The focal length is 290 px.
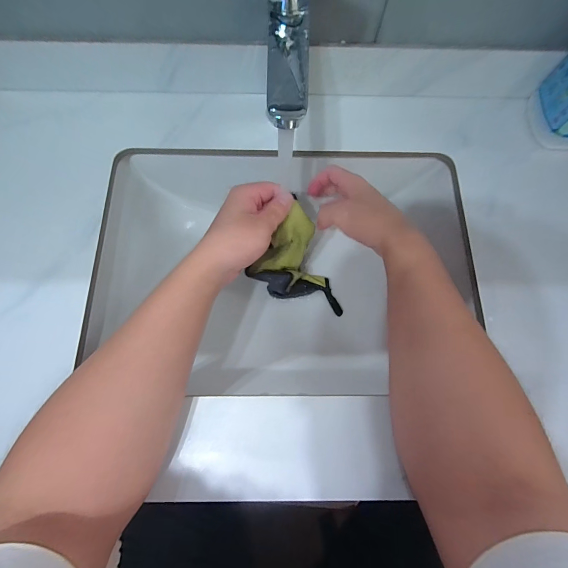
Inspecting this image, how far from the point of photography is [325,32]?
13.40 inches

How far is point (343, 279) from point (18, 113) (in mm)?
489

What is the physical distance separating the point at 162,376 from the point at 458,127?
0.476 meters

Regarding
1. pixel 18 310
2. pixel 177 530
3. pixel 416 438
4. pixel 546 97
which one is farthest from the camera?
pixel 177 530

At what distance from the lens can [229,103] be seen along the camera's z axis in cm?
41.5

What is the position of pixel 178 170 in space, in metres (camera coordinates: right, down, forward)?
(-0.160, -0.171, 0.445)

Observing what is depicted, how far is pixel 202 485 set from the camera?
28.0 cm

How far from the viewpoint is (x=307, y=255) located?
50.1cm

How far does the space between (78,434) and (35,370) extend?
17.2 centimetres

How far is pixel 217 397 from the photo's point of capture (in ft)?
0.994

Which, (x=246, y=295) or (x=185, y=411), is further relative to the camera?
(x=246, y=295)

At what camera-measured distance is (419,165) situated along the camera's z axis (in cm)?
43.3

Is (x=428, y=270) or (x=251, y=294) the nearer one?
(x=428, y=270)

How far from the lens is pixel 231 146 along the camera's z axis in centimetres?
40.3

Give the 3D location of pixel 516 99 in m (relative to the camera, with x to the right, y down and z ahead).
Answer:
(0.323, -0.257, 0.409)

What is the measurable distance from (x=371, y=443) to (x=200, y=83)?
0.492 meters

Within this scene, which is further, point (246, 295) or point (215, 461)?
point (246, 295)

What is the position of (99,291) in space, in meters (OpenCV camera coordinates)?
(-0.220, 0.008, 0.349)

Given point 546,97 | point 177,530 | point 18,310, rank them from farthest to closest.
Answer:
point 177,530 > point 546,97 > point 18,310

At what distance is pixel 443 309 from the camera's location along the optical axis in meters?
0.266

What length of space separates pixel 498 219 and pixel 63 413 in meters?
0.485

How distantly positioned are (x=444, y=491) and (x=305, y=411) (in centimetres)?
13.0

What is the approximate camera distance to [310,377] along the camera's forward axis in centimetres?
36.0
